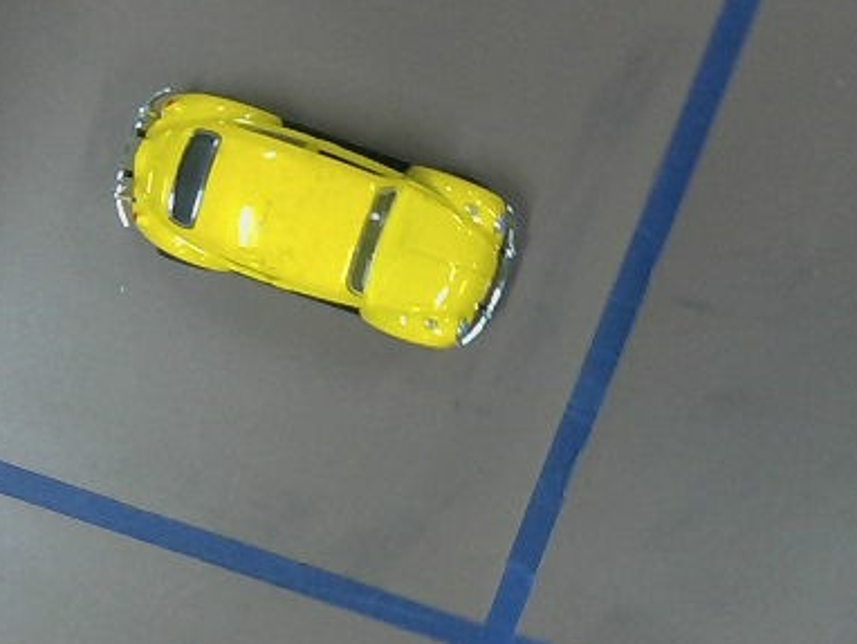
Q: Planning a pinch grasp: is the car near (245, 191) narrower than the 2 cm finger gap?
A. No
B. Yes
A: A
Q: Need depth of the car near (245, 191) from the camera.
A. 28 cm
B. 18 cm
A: A
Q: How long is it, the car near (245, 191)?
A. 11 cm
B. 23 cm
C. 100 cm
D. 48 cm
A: A
